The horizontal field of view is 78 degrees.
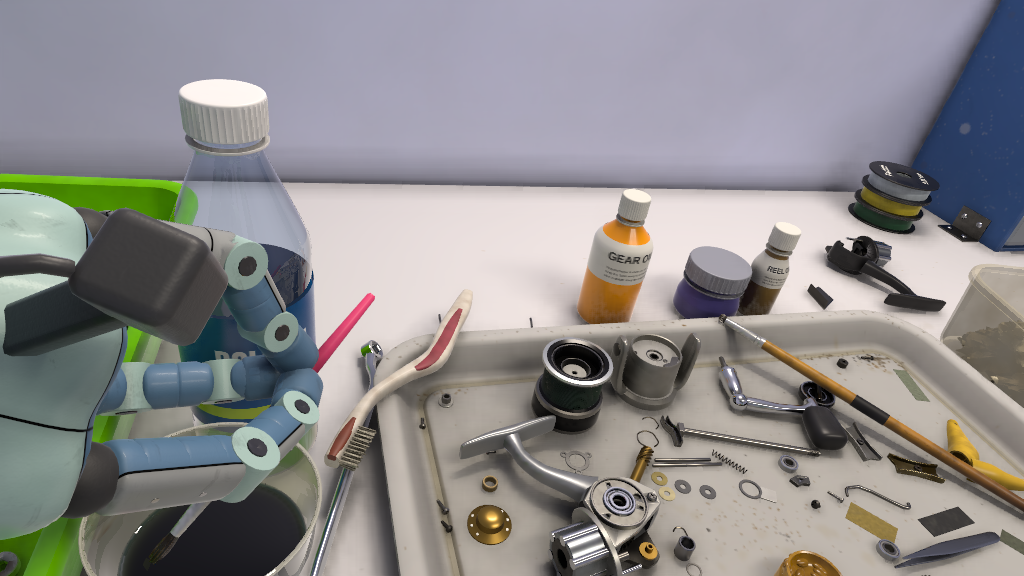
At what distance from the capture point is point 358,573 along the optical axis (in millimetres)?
313

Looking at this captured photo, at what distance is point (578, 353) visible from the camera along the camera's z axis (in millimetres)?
417

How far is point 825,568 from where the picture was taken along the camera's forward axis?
335 mm

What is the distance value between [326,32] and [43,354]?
19.76 inches

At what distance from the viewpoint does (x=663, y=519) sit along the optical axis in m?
0.36

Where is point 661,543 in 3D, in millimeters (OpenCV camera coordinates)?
(83, 142, 350)

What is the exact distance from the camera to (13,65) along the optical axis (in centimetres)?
52.4

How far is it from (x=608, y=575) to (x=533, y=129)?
1.596 feet

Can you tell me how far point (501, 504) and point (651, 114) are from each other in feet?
1.66

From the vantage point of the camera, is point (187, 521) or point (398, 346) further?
point (398, 346)

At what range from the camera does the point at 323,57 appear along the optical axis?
0.58 meters

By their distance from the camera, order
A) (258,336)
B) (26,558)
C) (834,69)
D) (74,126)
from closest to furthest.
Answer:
(258,336) → (26,558) → (74,126) → (834,69)

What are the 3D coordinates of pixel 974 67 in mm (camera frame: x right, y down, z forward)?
(570, -272, 778)

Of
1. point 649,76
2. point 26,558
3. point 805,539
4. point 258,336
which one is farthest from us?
point 649,76

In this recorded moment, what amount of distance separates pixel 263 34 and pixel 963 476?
649mm

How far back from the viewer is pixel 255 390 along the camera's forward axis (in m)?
0.26

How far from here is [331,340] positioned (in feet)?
0.89

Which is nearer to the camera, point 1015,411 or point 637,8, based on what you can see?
point 1015,411

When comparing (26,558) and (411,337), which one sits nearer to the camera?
(26,558)

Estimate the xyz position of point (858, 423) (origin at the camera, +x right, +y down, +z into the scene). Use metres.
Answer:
(0.252, 0.099, 0.459)

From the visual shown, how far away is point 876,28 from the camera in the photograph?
0.73 m

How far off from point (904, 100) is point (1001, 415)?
0.49 meters

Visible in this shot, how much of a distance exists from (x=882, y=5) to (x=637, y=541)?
684mm
